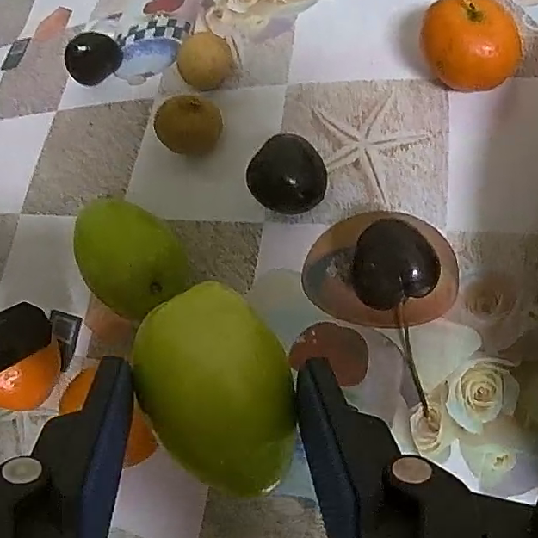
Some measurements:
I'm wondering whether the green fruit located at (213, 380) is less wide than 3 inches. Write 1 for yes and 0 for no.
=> 1
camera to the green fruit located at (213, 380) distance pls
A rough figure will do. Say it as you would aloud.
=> Four inches
